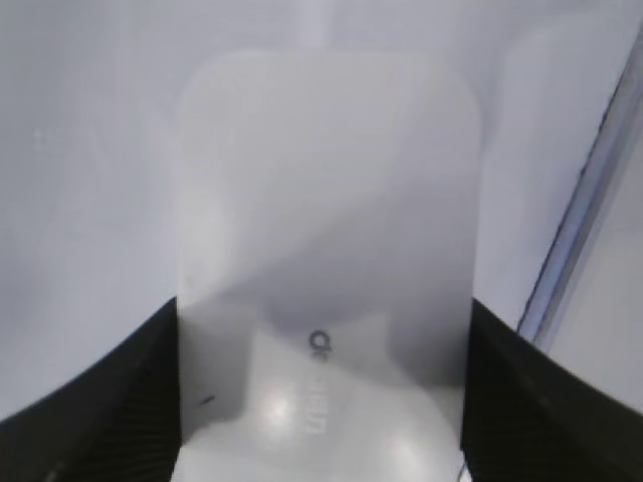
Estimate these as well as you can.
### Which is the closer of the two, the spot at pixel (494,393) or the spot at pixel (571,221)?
The spot at pixel (494,393) is closest.

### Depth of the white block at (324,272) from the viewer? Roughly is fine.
I'd estimate 4 inches.

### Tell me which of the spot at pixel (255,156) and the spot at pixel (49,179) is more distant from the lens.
The spot at pixel (49,179) is farther.

